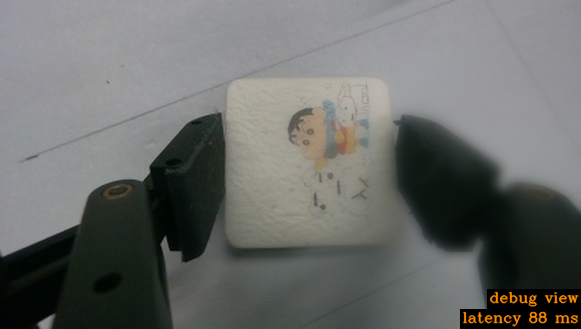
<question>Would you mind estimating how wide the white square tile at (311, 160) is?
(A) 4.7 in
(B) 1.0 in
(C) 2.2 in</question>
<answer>C</answer>
